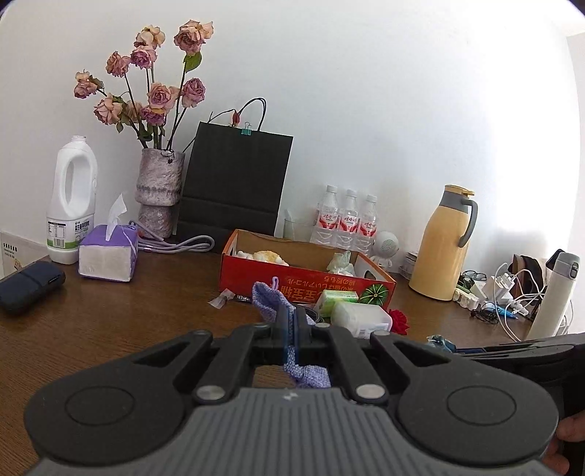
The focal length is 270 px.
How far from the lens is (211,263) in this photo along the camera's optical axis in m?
0.60

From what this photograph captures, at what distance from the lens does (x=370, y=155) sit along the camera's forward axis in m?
0.78

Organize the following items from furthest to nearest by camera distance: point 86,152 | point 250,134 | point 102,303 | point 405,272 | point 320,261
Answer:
point 405,272, point 320,261, point 250,134, point 86,152, point 102,303

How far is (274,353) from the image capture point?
0.09m

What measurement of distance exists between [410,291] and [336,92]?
62.1cm

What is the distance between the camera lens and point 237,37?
0.66 m

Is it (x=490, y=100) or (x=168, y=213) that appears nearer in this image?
(x=168, y=213)

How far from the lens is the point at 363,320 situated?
0.40 m

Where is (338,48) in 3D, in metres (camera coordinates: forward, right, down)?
(0.689, 0.147, -0.618)

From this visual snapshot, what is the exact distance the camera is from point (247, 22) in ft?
2.11

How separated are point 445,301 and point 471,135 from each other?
0.62 metres

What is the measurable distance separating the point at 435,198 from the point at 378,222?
0.763 feet

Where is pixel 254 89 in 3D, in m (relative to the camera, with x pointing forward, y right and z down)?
(0.704, -0.108, -0.456)

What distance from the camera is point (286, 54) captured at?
0.68 metres

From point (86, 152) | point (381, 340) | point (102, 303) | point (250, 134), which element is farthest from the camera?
point (250, 134)

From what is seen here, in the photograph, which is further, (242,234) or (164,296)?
(242,234)

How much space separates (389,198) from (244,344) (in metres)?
0.82

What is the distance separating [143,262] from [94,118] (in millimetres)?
576

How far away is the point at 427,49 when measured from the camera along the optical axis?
2.294ft

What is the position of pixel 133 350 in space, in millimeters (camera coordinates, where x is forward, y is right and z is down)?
(261, -182, 121)

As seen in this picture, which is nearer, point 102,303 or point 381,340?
point 381,340

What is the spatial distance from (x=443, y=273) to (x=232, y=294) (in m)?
0.55

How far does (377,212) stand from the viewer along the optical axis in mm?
828
